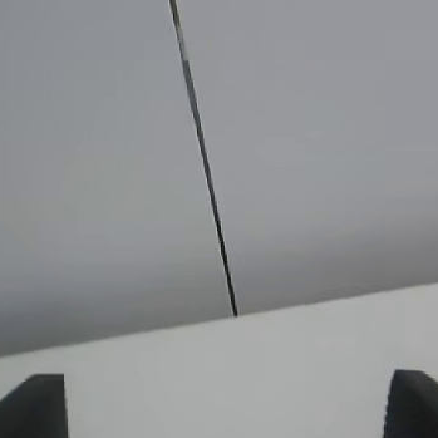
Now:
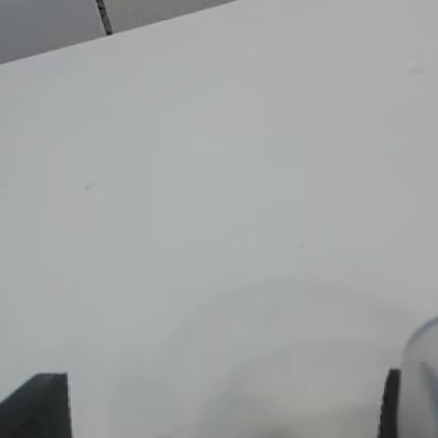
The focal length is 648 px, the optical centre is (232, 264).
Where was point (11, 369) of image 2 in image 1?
out of view
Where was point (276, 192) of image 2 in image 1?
[321, 425]
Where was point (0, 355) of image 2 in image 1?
out of view
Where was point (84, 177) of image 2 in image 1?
[204, 395]
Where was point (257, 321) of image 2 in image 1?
out of view
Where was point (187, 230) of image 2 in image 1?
out of view
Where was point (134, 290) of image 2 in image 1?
out of view
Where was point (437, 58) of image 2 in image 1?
out of view
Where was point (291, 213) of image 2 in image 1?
out of view
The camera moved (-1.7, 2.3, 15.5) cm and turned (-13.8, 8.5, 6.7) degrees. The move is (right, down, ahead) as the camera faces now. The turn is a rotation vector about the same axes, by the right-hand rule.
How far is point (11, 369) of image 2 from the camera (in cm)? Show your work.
Match in image 1: out of view, so can't triangulate
Depth by eye ~ 19.8 cm
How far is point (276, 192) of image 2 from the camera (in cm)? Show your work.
Match in image 1: (321, 425)
Lens distortion: small
With the camera's turn undone = (321, 425) rotated by (13.8, -8.5, -6.7) degrees = (231, 260)
Disparity in y = 260 - 192 = 68 px
Pixels from centre = 260 - 264 = -4 px
Depth = (focal length * move down - pixels from centre * move ahead) / disparity = (648 * 2.3 - (-4) * 15.5) / 68 = (1490.4 - (-62)) / 68 = 1552.4 / 68 = 22.8 cm
